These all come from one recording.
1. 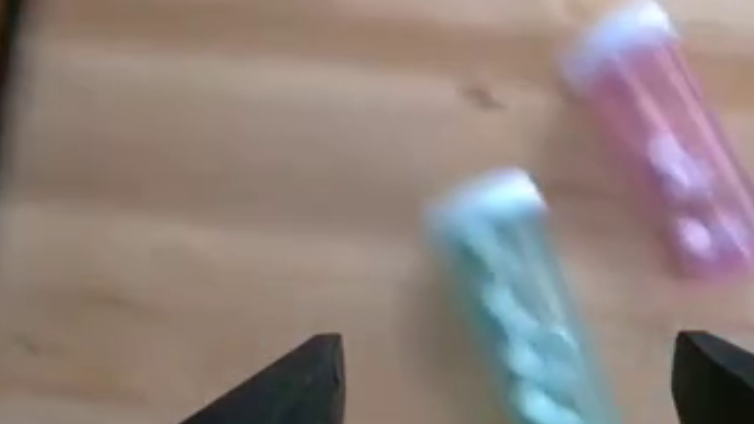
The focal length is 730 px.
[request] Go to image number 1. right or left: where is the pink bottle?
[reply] right
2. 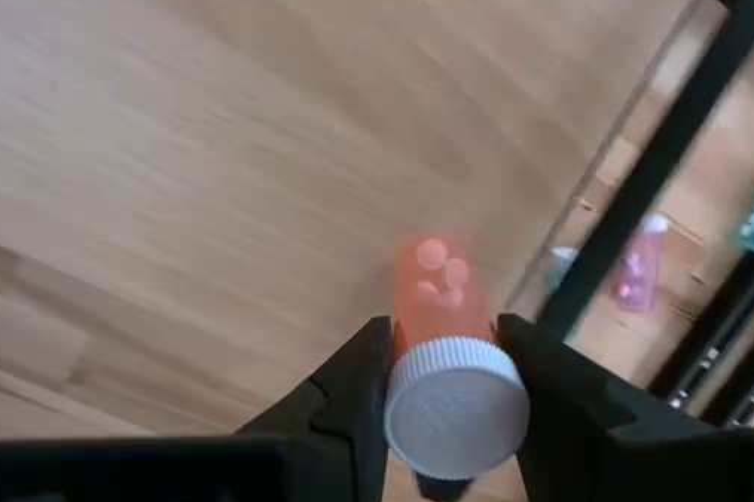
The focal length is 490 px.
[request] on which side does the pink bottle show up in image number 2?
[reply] right
